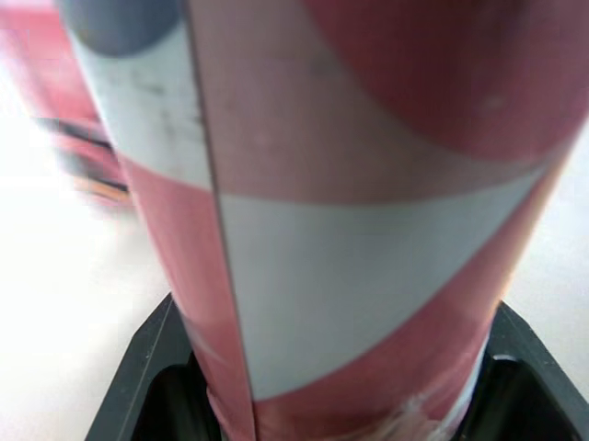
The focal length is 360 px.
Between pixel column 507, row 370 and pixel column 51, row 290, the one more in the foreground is pixel column 507, row 370.
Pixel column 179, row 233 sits 6.0cm from the camera.
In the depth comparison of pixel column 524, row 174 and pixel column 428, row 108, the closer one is pixel column 428, row 108.
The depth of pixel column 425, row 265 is 5.7cm.
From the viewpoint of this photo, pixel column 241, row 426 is 6.4cm away.
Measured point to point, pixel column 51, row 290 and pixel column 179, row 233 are 10.1cm apart.
